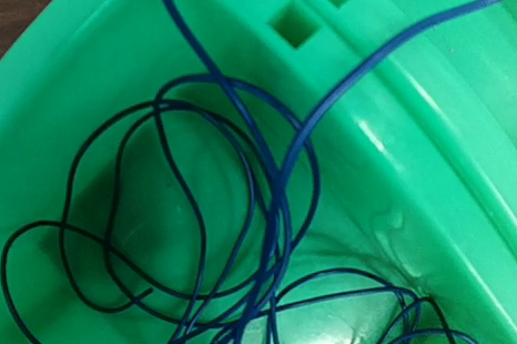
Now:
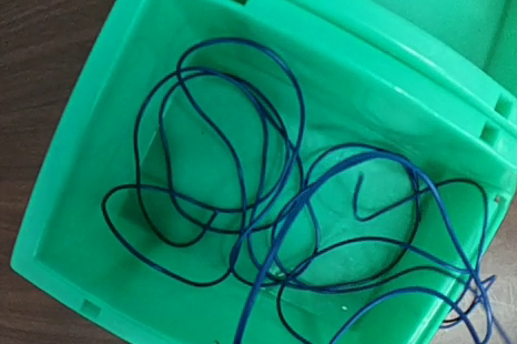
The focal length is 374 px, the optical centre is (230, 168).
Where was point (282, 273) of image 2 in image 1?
out of view
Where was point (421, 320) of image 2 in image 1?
out of view
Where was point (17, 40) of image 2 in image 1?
out of view
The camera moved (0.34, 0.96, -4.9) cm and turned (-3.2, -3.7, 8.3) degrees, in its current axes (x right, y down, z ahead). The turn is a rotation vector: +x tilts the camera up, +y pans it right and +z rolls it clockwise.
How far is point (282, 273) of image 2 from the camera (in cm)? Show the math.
Same point in image 1: out of view, so can't triangulate
Estimated depth ≈ 18.3 cm
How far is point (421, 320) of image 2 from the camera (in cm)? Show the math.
Same point in image 1: out of view, so can't triangulate
Estimated depth ≈ 14.0 cm
